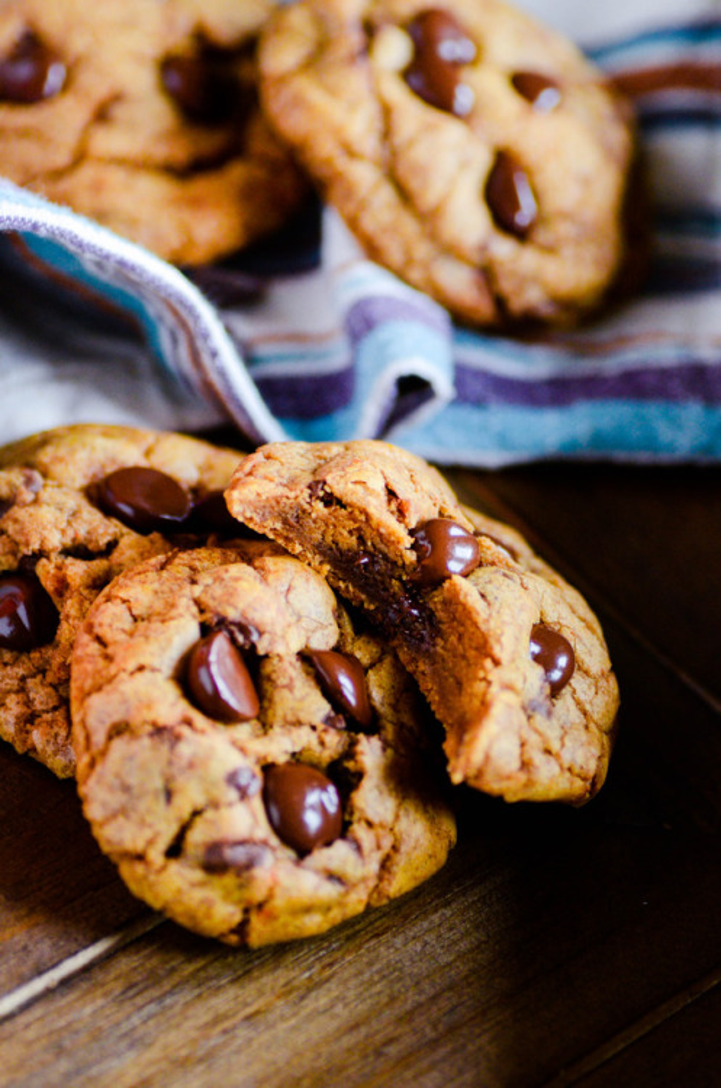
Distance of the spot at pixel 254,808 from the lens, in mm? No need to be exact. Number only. 248
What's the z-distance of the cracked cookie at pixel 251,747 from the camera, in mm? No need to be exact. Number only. 251
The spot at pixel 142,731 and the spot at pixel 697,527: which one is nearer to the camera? spot at pixel 142,731
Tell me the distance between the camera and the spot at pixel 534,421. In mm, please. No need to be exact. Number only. 363
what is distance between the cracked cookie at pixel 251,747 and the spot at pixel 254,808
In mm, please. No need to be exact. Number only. 11
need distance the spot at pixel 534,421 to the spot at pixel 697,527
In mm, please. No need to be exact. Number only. 48
